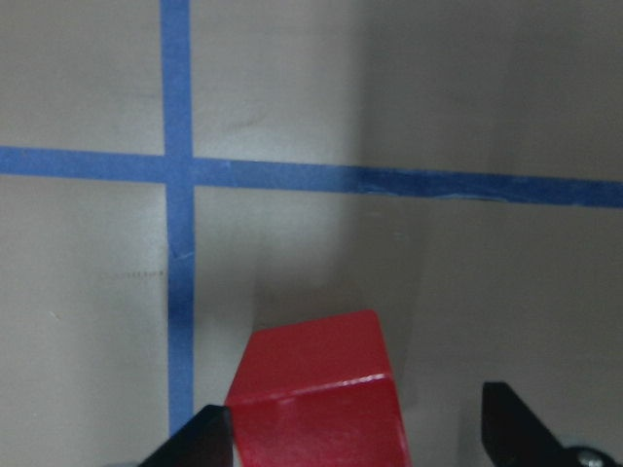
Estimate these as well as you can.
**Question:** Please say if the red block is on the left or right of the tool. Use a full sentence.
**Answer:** In this image, the red block sits on the gripper's left.

